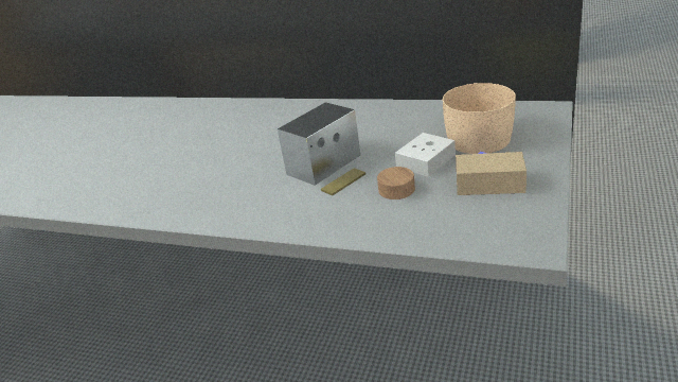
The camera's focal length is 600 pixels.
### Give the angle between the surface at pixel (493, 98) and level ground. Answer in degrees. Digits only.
87

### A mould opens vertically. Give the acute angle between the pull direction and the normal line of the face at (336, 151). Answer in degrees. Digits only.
90

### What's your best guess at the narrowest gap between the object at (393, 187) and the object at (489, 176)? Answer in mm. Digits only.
68

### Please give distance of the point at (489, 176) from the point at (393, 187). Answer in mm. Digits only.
150

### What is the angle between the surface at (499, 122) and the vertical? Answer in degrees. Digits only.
3

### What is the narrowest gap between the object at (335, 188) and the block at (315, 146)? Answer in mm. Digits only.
22

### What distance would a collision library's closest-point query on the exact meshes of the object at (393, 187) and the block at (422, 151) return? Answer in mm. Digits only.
29

